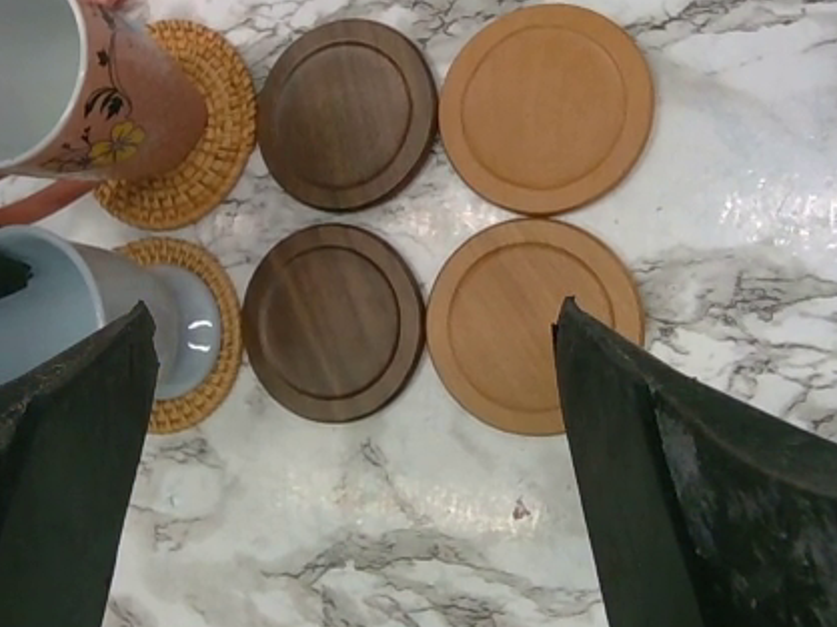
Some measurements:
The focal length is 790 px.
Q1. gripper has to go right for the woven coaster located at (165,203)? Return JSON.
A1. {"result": false}

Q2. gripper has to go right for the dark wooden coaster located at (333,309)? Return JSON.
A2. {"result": false}

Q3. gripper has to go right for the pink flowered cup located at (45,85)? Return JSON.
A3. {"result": false}

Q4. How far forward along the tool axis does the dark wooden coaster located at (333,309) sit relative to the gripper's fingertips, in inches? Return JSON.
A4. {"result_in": 4.8}

